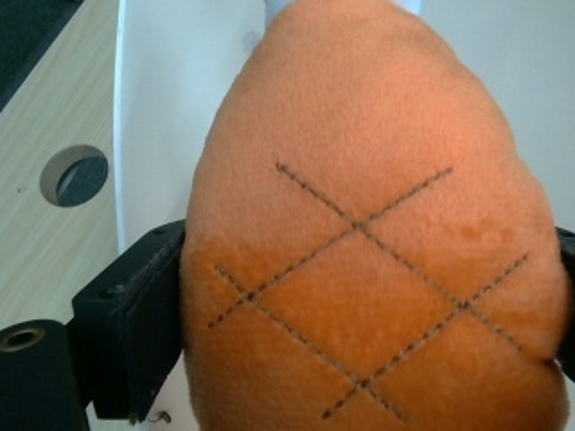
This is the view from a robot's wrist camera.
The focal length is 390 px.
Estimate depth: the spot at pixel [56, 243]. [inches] 10.8 in
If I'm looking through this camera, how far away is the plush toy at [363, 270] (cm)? 6.3 cm
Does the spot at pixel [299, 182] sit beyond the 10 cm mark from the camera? nope
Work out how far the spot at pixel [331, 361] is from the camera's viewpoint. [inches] 2.5 in
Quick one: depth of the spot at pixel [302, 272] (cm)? 6.5 cm
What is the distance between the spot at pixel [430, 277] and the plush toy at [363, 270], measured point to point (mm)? 11 mm
